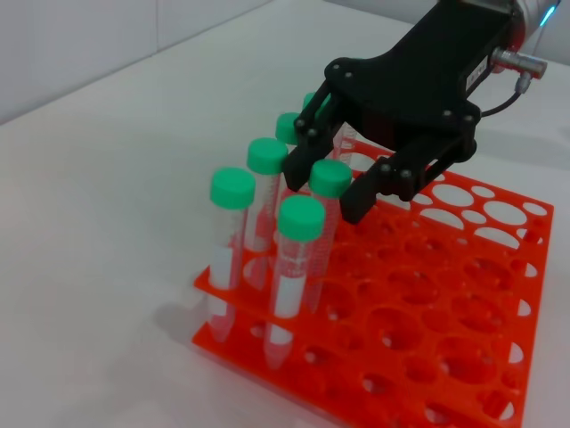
Which of the tube seen at 329,183 and the rack seen at 463,299 is the camera farther from?
(1) the tube
(2) the rack
Answer: (2)
what is distance of the surface at 382,323 to the camera
(1) 13.7 cm
(2) 29.8 cm
Answer: (2)
Give the depth of the surface at 399,331 relative to the camera.
(1) 69.8 cm
(2) 45.2 cm
(3) 29.3 cm
Answer: (3)
how far the surface at 451,101 from the tube seen at 329,183
(1) 12.1 cm
(2) 7.1 cm
(3) 20.7 cm
Answer: (2)
Could you estimate how far the surface at 219,366 is from the camera?
(1) 15.0 cm
(2) 30.8 cm
Answer: (2)
What depth does the camera see the surface at 112,380 at?
(1) 110.8 cm
(2) 15.0 cm
(3) 57.0 cm
(4) 29.3 cm
Answer: (4)
